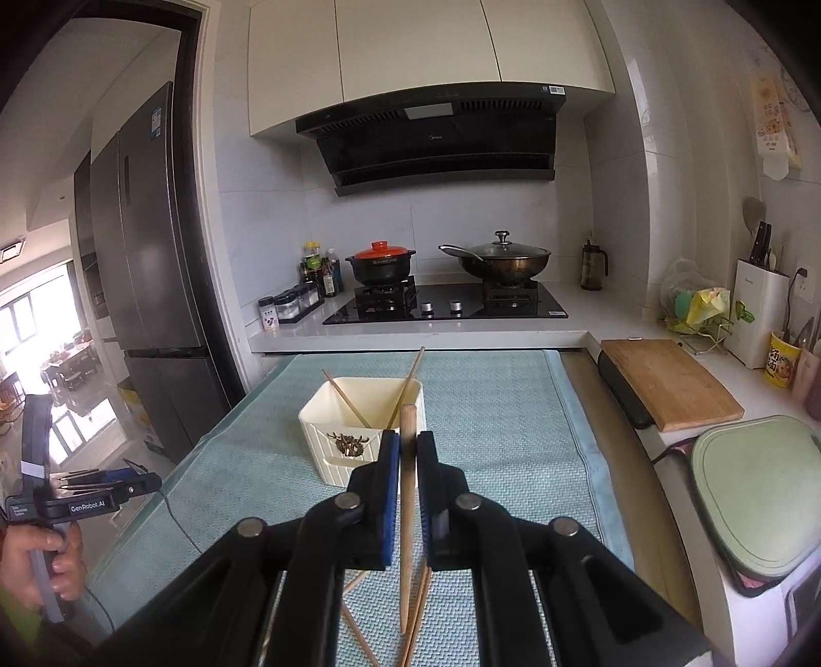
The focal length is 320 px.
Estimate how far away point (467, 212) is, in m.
1.19
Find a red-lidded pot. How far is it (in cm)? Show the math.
Location: (380, 265)
Edges: (350, 263), (410, 263)
Span in pixels = 410 - 350 = 60 px
Actual span: about 20.8 cm
Depth = focal length * actual span / span in pixels = 320 * 20.8 / 60 = 110.9 cm
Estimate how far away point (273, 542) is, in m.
0.07
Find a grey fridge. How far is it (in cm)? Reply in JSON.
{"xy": [152, 269], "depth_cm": 88.2}
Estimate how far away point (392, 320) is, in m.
0.94
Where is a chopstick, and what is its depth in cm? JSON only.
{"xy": [332, 380], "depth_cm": 50.3}
